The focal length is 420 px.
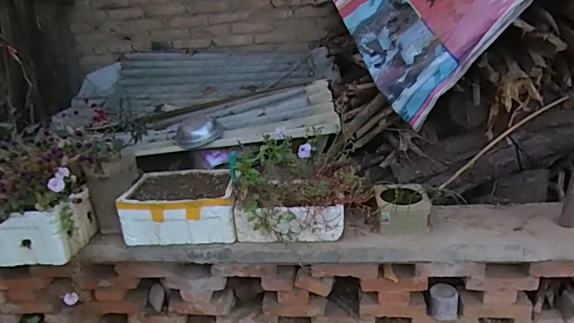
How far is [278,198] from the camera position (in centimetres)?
137.8

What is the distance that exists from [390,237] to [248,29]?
63.74 inches

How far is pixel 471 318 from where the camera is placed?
5.233ft

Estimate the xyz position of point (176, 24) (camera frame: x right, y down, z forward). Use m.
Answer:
(-0.674, -0.838, 2.563)

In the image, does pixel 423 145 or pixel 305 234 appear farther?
pixel 423 145

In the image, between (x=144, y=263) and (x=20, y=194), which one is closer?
(x=20, y=194)

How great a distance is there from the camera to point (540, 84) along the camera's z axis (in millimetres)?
1504

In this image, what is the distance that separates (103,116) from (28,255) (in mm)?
551

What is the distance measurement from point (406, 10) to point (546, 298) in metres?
1.248

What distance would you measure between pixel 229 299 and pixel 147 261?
14.84 inches

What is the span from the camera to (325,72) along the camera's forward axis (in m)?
2.070

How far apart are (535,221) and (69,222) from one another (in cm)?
160.3

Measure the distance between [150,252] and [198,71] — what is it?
1.123 metres

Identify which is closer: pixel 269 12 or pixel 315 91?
pixel 315 91

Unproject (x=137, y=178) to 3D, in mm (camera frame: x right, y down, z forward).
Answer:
(-575, 66, 1614)

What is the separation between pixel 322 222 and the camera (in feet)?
4.543

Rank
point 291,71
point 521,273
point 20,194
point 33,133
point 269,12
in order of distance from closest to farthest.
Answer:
point 20,194 → point 521,273 → point 33,133 → point 291,71 → point 269,12

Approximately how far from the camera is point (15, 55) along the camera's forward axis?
202.9 centimetres

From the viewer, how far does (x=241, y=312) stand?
1.761 metres

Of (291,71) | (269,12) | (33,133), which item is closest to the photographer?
(33,133)

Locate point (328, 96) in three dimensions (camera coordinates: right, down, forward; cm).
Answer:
(17.7, -27.6, 177.8)

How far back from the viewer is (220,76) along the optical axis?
2277 mm

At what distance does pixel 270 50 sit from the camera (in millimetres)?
2513
